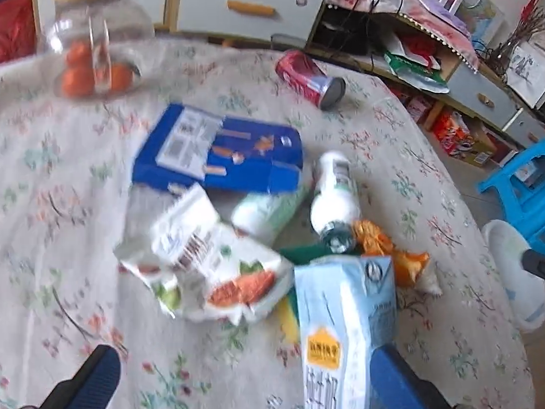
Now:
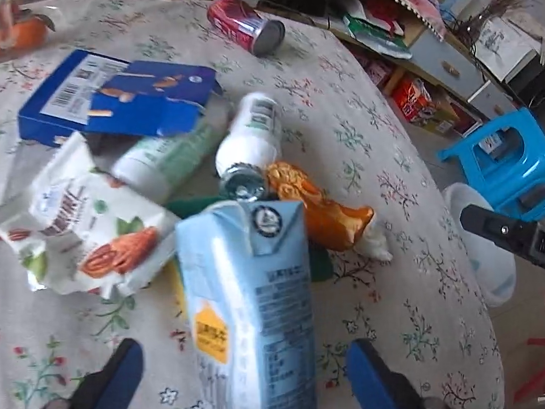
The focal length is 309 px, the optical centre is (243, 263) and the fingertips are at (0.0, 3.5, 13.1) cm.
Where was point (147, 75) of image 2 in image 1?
[244, 134]
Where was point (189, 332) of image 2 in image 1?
[297, 350]
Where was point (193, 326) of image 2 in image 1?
[305, 345]
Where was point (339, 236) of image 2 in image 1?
[404, 277]
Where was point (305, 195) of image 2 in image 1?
[382, 245]
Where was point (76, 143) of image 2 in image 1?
[197, 194]
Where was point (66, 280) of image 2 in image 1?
[197, 310]
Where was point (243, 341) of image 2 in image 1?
[355, 352]
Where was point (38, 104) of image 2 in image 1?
[151, 154]
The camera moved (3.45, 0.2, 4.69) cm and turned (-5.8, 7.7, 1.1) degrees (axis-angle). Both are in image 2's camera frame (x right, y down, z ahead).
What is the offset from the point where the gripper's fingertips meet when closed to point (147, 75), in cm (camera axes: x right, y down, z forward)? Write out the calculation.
Same point in image 1: (244, 134)
Lens distortion: too large to triangulate
Depth by eye ≈ 17.5 cm
Right of the camera ≈ -6.5 cm
Down from the camera ≈ -12.8 cm
From the fingertips = (right, down, depth) - fingertips = (-6.5, -12.8, 17.5) - (0.0, 3.5, 13.1) = (-6.5, -16.3, 4.4) cm
Would closing now pinch that exact spot? no
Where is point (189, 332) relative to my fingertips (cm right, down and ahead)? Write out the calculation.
Same point in image 1: (297, 350)
Lens distortion: small
With the camera's turn undone = (297, 350) rotated by (5.8, -7.7, -1.1) degrees = (255, 315)
Shift in x = 255 - 189 = 66 px
Pixels from centre = 255 - 243 = 12 px
Depth = (focal length · move right - pixels from centre · move ahead) / shift = (309 · 3.45 - 12 · 4.69) / 66 = (1066.05 - 56.28) / 66 = 1009.77 / 66 = 15.3 cm
Right of the camera = (x - centre x) · depth / focal length = (189 - 243) · 15.3 / 309 = -2.7 cm
Down from the camera = (y - centre y) · depth / focal length = (332 - 263) · 15.3 / 309 = 3.4 cm
From the fingertips = (right, down, depth) - fingertips = (-2.7, 3.4, 15.3) - (0.0, 3.5, 13.1) = (-2.7, -0.1, 2.2) cm
Would closing now pinch that exact spot? no
